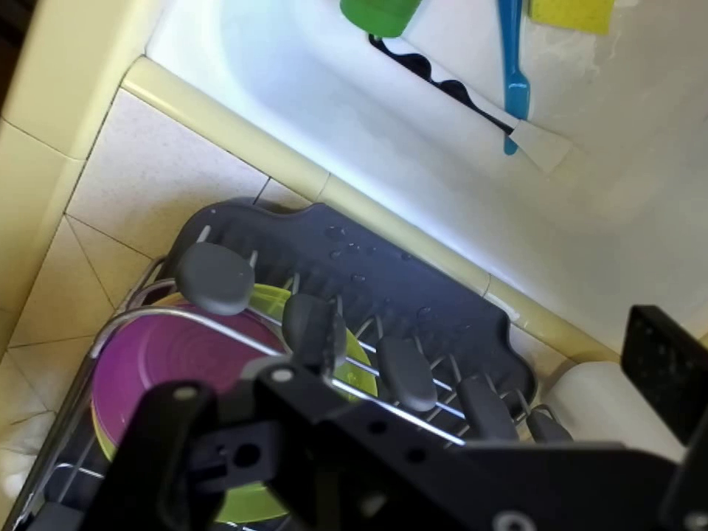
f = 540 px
Operator: how far away is the grey prong at [213, 279] from the camera in this shot
Report lengths in mm.
Robot: 274
Operator: Say the depth of the yellow-green dish at [250, 503]. Report lengths in mm.
Robot: 402
Operator: the depth at pixel [4, 327]? Report lengths in mm.
Robot: 450
Operator: I want to know how far pixel [65, 280] is from the camera. Report lengths in mm.
Robot: 428
Operator: Give an estimate of the distance between the grey prong at [213, 279] and the yellow-green dish at [250, 503]. Report lengths in mm.
Robot: 212
Operator: Nearer to camera: pixel [552, 35], or pixel [369, 225]?
Robot: pixel [369, 225]
Operator: How far off is pixel [633, 226] from whoever took this picture? Report lengths in mm.
Robot: 508
Operator: please estimate depth for pixel [262, 78]
Report lengths in mm.
Robot: 390
